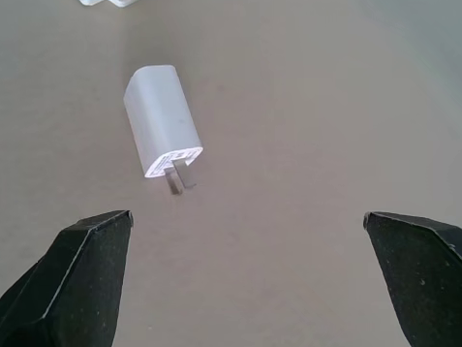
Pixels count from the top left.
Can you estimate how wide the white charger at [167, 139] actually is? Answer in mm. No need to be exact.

32

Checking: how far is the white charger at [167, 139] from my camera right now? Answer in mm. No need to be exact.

189

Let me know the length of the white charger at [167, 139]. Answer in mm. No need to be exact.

59

